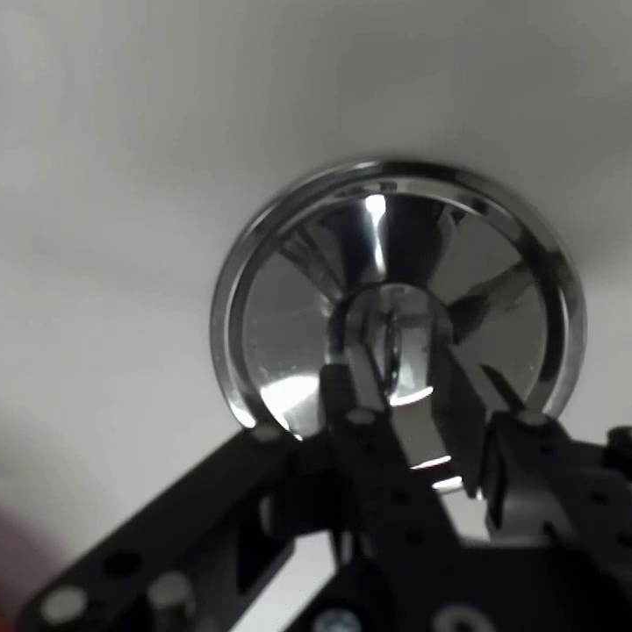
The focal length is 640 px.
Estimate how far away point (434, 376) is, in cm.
17.7
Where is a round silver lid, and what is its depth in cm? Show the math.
Pixel: (404, 238)
Opposite edges: (223, 268), (582, 348)
Apparent size = sqrt((582 - 223)**2 + (348 - 268)**2) = 368 px
Real size ~ 9.9 cm
Distance from the camera = focal length * real size / apparent size = 640 * 9.9 / 368 = 17.2 cm
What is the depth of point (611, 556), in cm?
8.6
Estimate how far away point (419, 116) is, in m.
0.163
